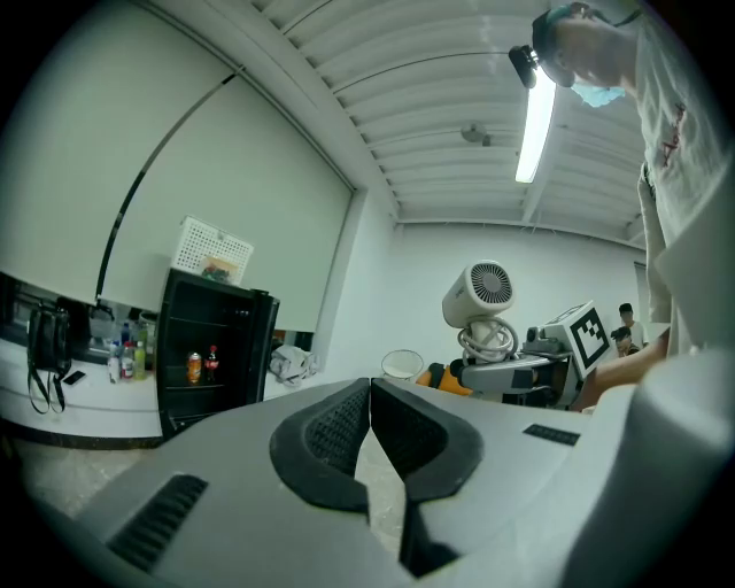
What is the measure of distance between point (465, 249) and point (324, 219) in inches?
76.90

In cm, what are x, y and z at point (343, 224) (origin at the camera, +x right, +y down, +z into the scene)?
(-30.0, -80.4, 196.4)

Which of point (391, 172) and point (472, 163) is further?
point (391, 172)

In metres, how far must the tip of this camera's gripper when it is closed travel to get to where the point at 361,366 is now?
2.402

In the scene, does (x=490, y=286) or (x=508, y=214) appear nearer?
(x=490, y=286)

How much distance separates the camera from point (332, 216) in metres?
1.796

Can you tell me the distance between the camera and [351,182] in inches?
76.03

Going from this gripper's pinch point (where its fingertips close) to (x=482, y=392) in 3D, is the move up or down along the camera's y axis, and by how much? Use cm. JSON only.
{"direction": "down", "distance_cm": 5.6}

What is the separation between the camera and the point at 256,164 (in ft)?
3.231

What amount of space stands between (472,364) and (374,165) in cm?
235.8

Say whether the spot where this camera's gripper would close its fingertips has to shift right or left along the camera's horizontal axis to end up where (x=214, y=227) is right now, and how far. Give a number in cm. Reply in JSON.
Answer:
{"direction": "left", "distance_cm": 65.7}

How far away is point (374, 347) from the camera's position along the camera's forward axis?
2.532 meters

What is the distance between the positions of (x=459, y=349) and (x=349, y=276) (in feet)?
5.526

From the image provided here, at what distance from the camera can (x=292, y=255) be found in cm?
142.8

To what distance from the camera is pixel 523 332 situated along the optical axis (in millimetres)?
1741

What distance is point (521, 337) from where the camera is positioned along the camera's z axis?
5.697 feet

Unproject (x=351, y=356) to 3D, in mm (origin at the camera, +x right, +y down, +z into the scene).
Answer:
(-214, 794, 2065)

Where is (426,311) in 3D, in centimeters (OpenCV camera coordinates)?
(79.8, 27.1, 234.9)

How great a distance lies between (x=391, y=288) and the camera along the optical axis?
2629 millimetres

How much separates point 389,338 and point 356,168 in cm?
225.1

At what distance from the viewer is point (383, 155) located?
5.763ft

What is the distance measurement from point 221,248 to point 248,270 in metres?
0.568

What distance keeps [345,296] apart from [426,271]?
1319mm

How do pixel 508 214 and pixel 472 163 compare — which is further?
pixel 508 214

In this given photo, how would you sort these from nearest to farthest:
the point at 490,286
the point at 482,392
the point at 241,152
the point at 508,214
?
the point at 482,392, the point at 490,286, the point at 241,152, the point at 508,214

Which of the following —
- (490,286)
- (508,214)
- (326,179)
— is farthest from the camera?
(508,214)

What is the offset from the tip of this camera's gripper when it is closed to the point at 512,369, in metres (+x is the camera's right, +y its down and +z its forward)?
(0.135, 0.023, 0.026)
